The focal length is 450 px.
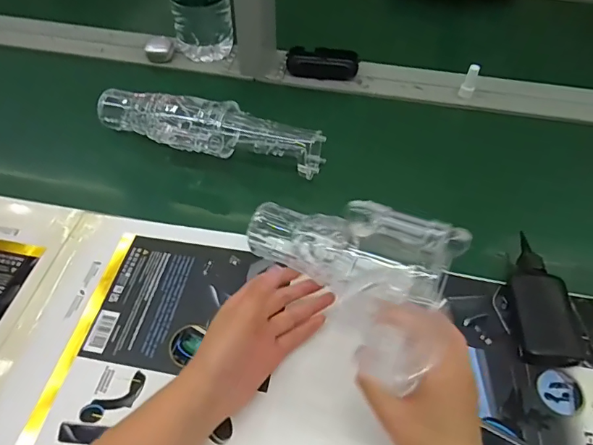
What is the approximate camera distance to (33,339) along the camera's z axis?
434mm

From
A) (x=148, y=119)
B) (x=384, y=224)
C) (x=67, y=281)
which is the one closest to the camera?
(x=384, y=224)

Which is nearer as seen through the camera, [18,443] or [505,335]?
[18,443]

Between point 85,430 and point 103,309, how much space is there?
113 millimetres

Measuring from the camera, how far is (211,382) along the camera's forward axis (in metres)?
0.343

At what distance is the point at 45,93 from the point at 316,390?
737 mm

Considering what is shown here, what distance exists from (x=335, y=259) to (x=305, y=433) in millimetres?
153

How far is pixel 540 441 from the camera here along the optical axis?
0.390m

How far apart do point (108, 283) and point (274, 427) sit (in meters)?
0.228

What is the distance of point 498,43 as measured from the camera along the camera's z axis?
3.071 feet

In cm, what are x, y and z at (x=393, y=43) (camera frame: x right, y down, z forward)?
(20.9, -38.4, 97.2)

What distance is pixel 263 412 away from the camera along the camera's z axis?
1.303 ft

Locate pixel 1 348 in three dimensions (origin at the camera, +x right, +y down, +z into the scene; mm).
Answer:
(-281, 120, 427)

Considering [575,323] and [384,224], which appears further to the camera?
[575,323]

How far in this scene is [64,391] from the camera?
0.406 m

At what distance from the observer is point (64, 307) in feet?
1.488

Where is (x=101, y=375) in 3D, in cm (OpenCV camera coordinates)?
(-17.9, 14.0, 41.3)

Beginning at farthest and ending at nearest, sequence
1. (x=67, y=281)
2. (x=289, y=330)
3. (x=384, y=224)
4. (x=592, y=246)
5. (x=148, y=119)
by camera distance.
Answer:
1. (x=592, y=246)
2. (x=148, y=119)
3. (x=67, y=281)
4. (x=289, y=330)
5. (x=384, y=224)

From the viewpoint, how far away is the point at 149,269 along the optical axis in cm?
48.2

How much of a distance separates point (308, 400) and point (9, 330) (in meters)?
0.296

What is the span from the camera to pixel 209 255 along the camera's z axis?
1.626 ft

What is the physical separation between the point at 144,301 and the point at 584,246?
1.333 meters
